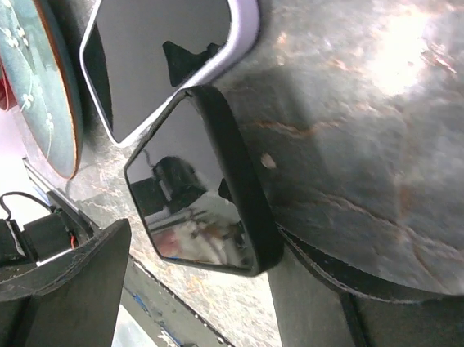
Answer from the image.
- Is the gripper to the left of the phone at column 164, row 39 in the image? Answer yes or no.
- no
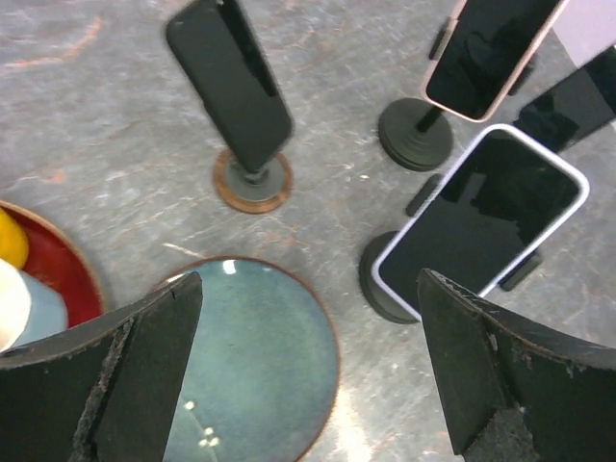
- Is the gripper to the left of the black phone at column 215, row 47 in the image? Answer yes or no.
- no
